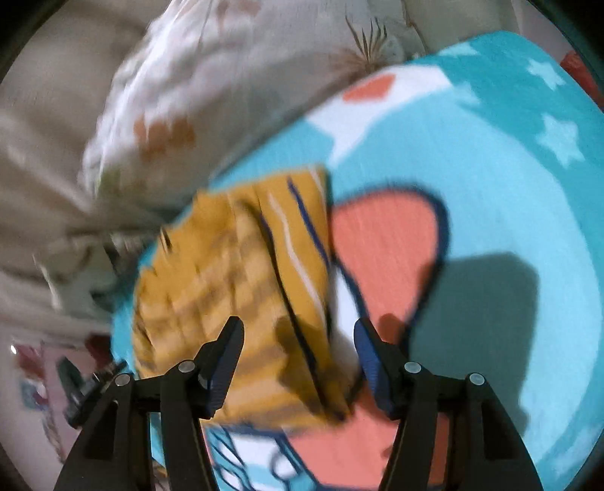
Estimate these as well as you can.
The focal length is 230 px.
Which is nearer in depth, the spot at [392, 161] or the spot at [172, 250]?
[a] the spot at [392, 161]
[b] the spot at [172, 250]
[a]
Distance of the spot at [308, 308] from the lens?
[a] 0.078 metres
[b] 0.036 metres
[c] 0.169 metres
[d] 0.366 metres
[c]
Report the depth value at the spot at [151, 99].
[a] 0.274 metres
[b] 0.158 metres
[b]
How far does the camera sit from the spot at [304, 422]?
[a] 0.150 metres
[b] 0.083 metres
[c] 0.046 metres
[a]
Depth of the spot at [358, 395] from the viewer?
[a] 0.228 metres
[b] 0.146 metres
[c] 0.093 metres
[b]
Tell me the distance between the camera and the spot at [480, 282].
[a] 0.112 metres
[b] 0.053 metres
[a]
